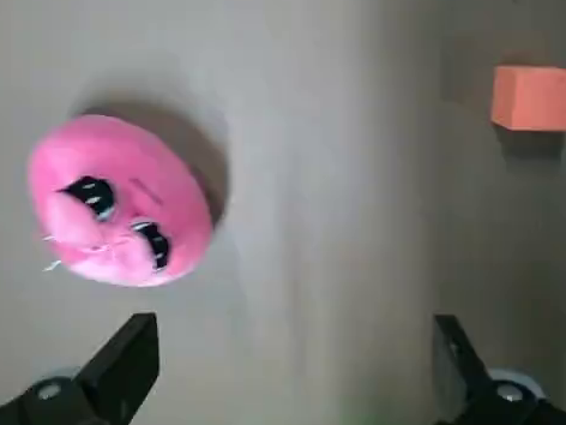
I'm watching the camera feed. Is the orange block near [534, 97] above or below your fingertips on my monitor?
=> above
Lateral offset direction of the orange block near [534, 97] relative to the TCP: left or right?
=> right
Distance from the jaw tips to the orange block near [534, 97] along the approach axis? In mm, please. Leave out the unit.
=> 326
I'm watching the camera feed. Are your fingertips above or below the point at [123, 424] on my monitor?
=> above
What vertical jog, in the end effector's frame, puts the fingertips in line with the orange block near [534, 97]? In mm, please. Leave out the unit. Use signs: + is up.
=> 84
